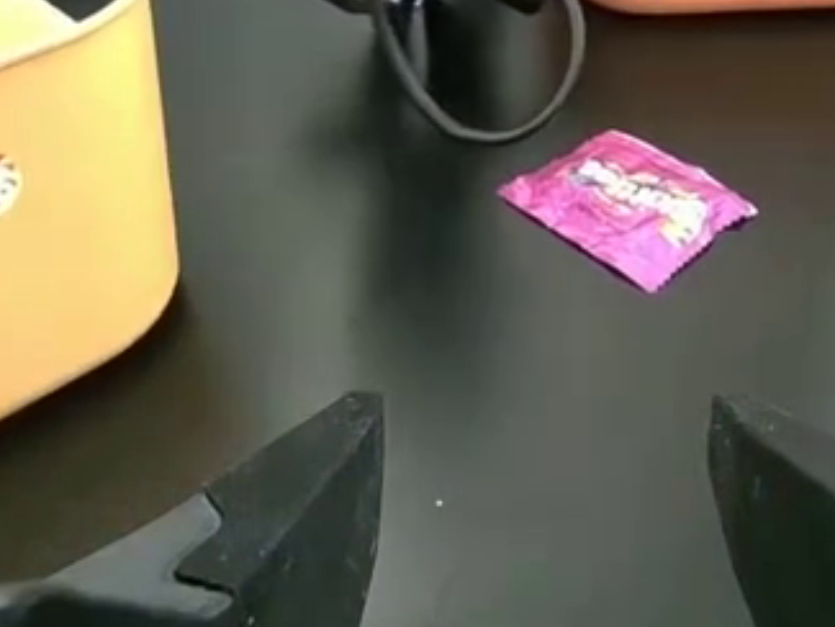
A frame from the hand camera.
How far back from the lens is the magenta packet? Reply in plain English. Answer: That's 34.3cm.
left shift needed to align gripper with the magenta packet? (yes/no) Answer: no
